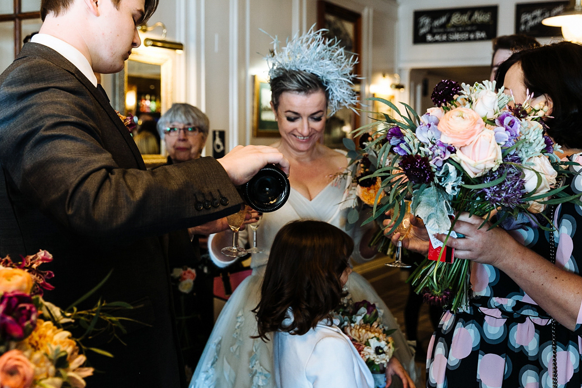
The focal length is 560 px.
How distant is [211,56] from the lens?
4621 millimetres

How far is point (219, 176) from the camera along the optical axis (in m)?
1.05

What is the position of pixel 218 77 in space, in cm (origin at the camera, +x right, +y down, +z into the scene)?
(-61, -98, 474)

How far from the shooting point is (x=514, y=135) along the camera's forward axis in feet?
3.81

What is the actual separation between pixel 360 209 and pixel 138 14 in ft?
4.49

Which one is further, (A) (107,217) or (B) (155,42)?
(B) (155,42)

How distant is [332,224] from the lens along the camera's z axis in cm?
250

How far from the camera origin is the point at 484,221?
118 cm

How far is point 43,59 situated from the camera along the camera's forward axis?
3.68 feet

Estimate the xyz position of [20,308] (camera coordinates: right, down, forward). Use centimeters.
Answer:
(-30, 13, 62)

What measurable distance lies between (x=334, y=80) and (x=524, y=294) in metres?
1.41

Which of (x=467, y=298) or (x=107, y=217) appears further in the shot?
(x=467, y=298)

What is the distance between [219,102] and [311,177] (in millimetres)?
2367

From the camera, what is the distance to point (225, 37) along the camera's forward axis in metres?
4.77

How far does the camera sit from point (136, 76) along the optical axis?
3.96 metres

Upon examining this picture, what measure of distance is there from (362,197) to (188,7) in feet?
9.42

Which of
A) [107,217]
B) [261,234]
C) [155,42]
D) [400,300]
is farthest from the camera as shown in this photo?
[400,300]

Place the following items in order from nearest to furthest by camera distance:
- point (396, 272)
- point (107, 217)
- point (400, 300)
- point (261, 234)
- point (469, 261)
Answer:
point (107, 217) < point (469, 261) < point (261, 234) < point (400, 300) < point (396, 272)

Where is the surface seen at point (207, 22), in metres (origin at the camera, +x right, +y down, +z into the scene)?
(-0.68, -1.40, 4.56)

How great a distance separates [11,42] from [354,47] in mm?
4416

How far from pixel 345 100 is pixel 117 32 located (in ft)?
4.90

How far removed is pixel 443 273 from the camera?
1.47 meters

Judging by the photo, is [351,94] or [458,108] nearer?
[458,108]
